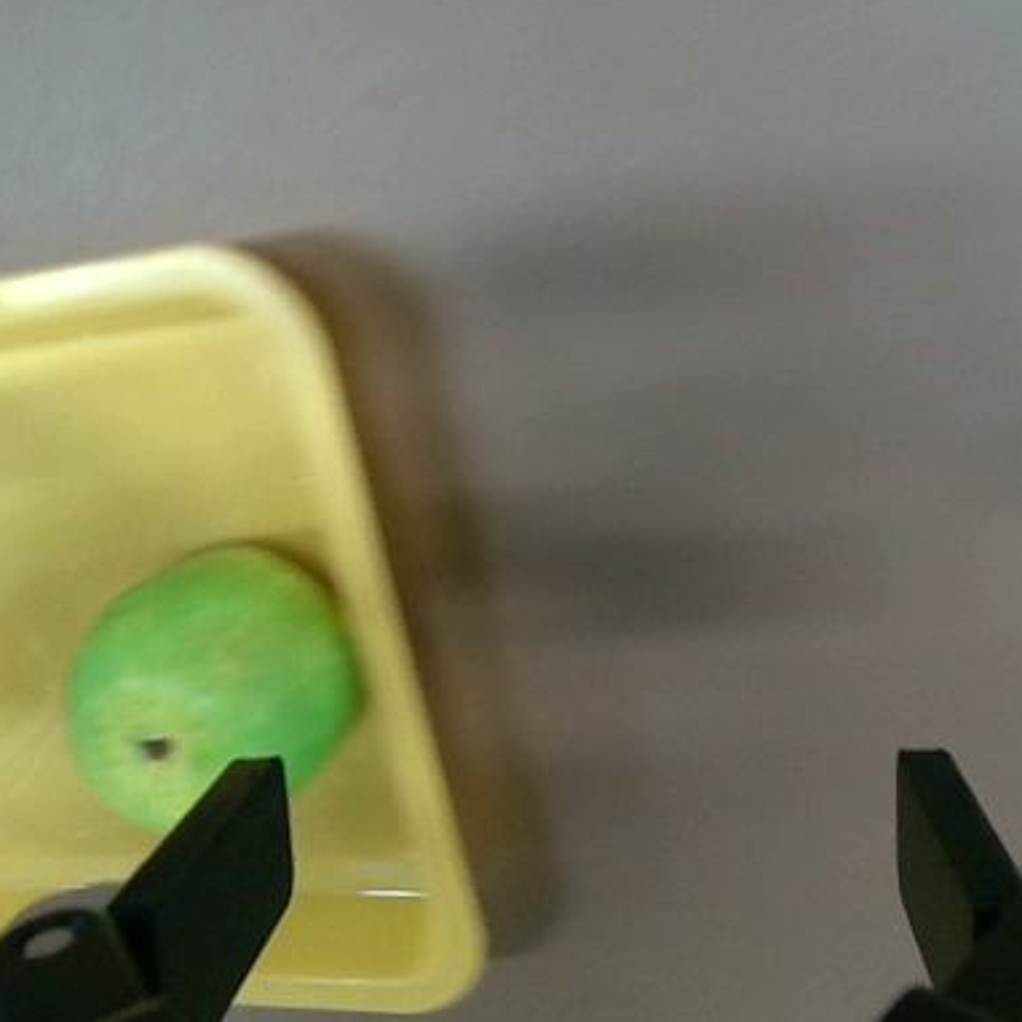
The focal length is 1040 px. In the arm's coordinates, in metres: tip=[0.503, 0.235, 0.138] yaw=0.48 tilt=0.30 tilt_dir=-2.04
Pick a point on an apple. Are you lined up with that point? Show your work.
Apple: at (218, 664)
Going straight down, the gripper lands at: (740, 466)
Offset right in the picture ≈ -0.140 m
Offset up in the picture ≈ -0.052 m
Picture right, in the arm's axes = (cos(yaw), sin(yaw)) = (cos(0.48), sin(0.48)) = (0.887, 0.462)
Picture up, in the arm's axes = (-sin(yaw), cos(yaw)) = (-0.462, 0.887)
Move = offset right × picture right + offset up × picture up = -0.140 × (0.887, 0.462) + (-0.052) × (-0.462, 0.887) = (-0.100, -0.111) m
Target = tip + move = (0.503, 0.235) + (-0.100, -0.111) = (0.403, 0.124) m
Length of the move = √((-0.100)² + (-0.111)²) = 0.149 m
Lined up (within 0.02 m)? 0.149 ≥ 0.02, so no
